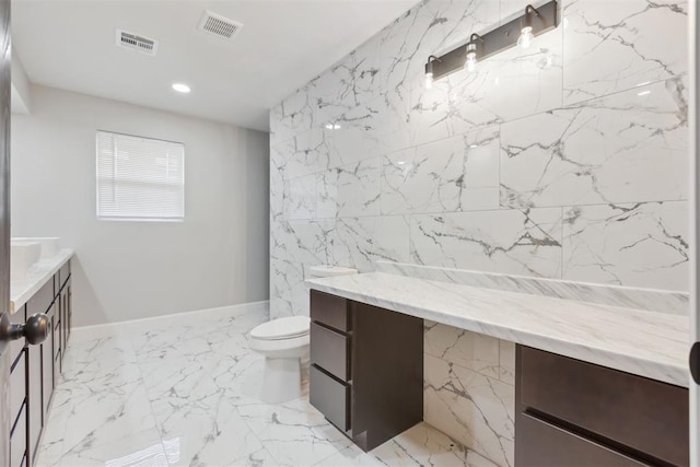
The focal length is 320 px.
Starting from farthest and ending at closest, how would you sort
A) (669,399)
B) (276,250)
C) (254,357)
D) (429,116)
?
(276,250) → (254,357) → (429,116) → (669,399)

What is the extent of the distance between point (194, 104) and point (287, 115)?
3.54ft

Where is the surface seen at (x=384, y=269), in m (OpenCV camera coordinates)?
(0.23, 0.24, 2.19)

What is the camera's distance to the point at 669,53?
3.72ft

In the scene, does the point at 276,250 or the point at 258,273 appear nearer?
the point at 276,250

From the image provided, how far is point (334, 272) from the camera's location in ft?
8.16

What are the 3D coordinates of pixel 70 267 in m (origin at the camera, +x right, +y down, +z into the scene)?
(-2.72, 0.33, 3.16)

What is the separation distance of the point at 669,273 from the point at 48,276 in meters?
2.73

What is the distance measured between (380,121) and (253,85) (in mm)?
1548

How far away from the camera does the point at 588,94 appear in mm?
1312

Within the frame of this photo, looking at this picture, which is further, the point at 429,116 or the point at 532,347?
the point at 429,116

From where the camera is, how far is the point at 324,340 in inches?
69.5

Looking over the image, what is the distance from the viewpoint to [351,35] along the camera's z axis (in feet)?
7.61

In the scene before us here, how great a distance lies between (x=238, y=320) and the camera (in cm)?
400

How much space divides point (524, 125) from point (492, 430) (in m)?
1.48

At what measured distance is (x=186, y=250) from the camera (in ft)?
12.9

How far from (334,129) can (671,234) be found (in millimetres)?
2180

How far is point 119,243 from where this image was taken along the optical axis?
11.4 feet

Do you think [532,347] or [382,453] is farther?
[382,453]

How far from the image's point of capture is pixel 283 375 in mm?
2174

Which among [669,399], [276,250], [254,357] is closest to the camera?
[669,399]

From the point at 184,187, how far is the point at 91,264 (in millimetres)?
1228

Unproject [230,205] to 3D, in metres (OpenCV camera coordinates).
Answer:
(-1.57, -0.37, 4.25)
